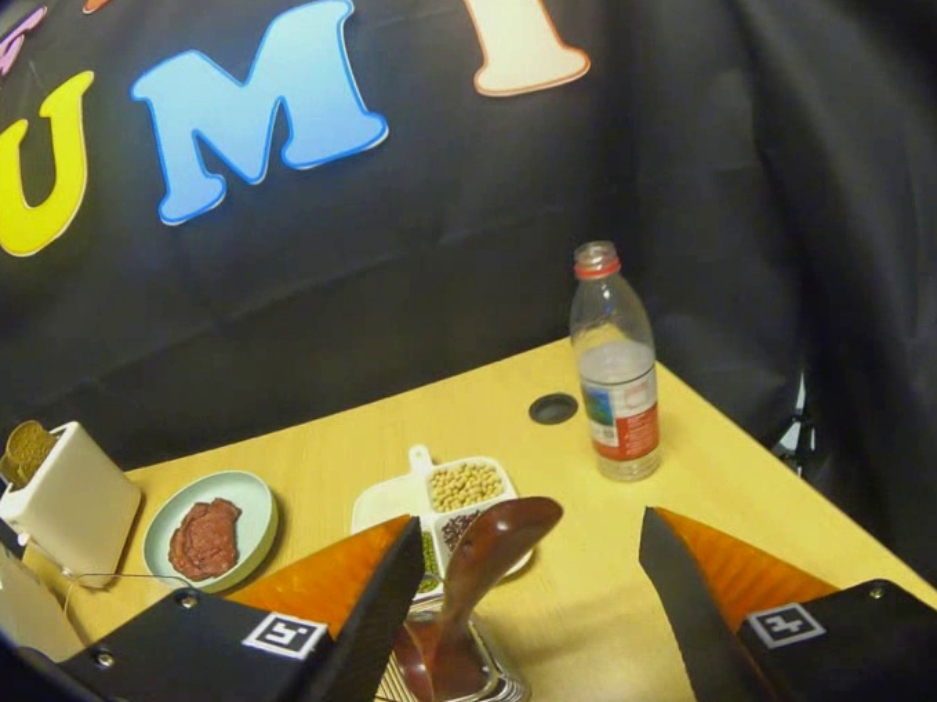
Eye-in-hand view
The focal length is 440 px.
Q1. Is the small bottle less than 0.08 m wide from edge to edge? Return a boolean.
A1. True

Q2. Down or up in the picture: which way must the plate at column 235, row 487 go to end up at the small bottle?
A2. Up.

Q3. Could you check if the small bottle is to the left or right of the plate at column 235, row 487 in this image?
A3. Right.

